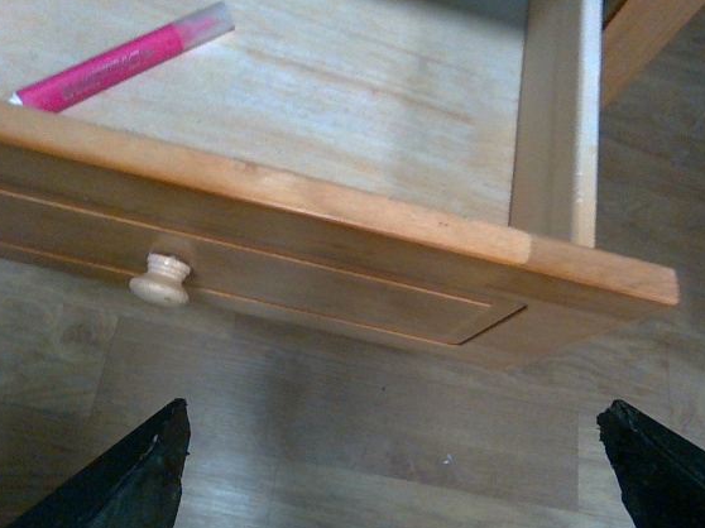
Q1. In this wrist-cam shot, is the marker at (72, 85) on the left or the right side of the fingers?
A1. left

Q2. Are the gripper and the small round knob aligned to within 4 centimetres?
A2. no

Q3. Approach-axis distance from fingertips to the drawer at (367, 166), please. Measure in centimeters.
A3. around 21.3 centimetres

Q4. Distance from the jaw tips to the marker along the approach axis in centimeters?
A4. around 20.8 centimetres

